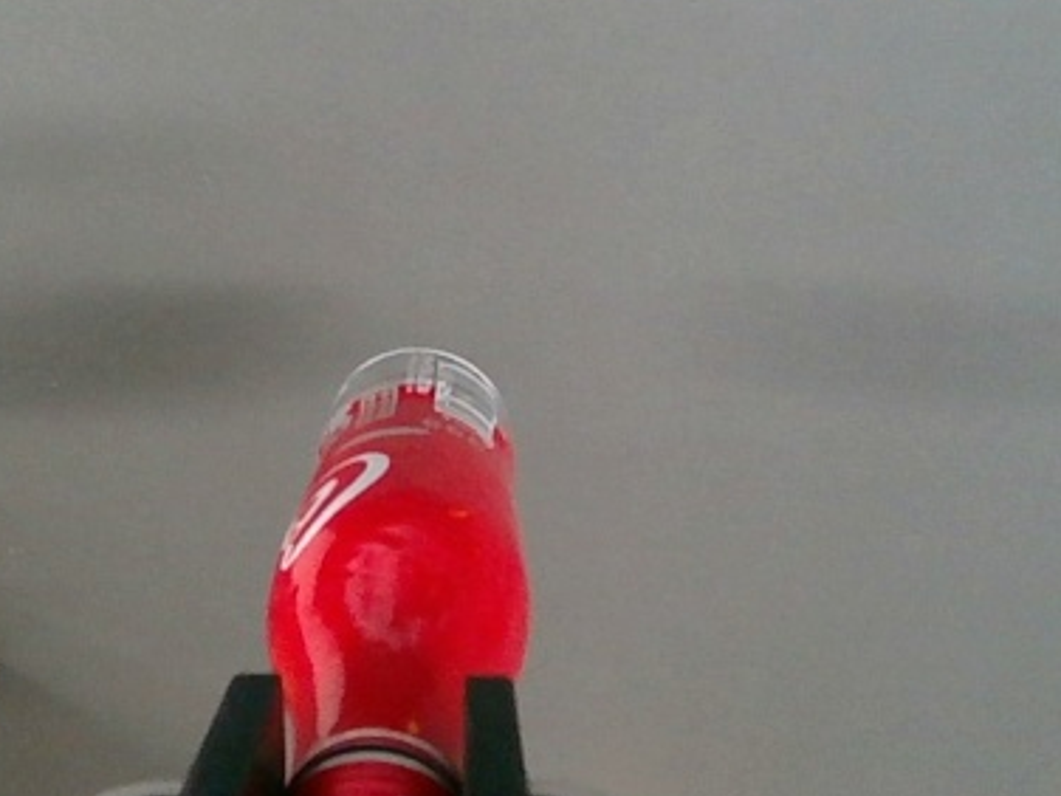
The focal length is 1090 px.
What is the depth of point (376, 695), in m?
0.159
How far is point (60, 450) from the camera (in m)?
0.586
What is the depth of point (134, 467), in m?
0.591
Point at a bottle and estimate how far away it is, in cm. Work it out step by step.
Location: (402, 597)
Endpoints: (277, 668), (517, 668)
Apparent span = 517 - 277 = 240 px
Physical span ≈ 4.1 cm
Distance from the camera = focal length · physical span / apparent span = 1090 · 4.1 / 240 = 18.6 cm
